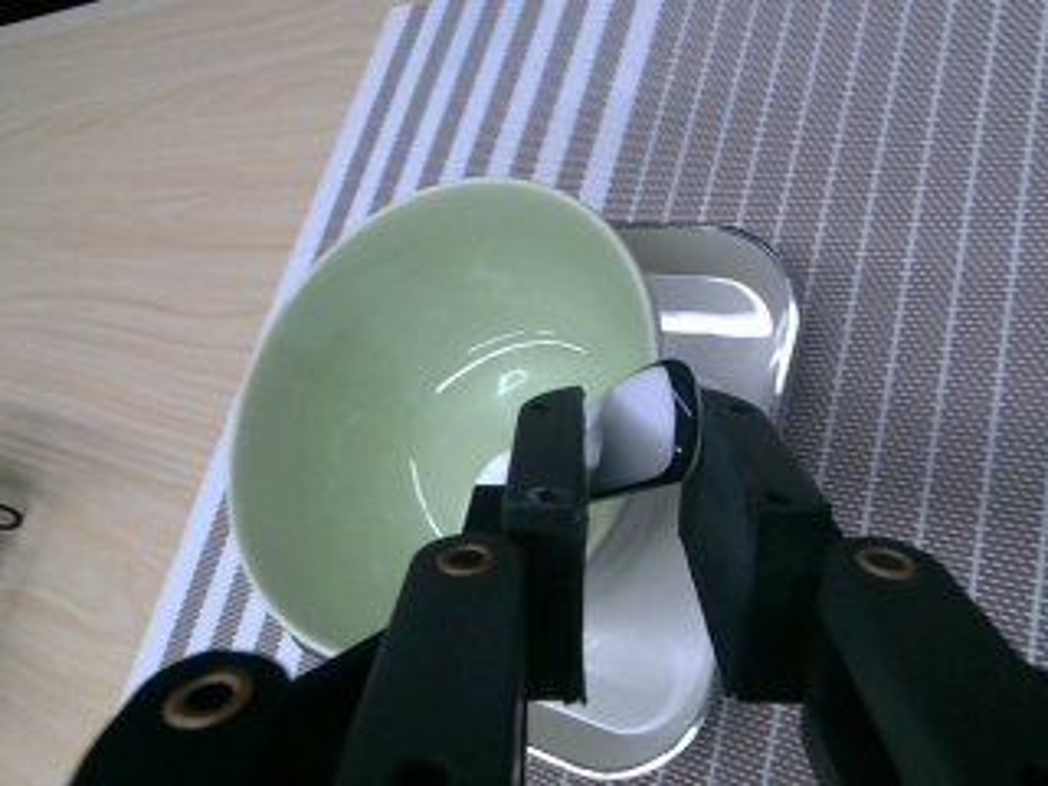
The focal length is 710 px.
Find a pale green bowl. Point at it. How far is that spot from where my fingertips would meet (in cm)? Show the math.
Where the fingertips would meet: pixel (619, 434), depth ≈ 11.2 cm
Pale green bowl: pixel (473, 306), depth ≈ 21.6 cm
Forward = object depth − fingertip depth = 21.6 − 11.2 = 10.4 cm
Right of the fingertips ≈ -3.6 cm
Down from the fingertips ≈ -3.3 cm
Distance = √(forward² + right² + down²) = √(10.4² + (-3.6)² + (-3.3)²) = 11.5 cm
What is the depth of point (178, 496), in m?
0.301
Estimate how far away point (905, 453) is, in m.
0.185
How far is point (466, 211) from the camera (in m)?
0.191
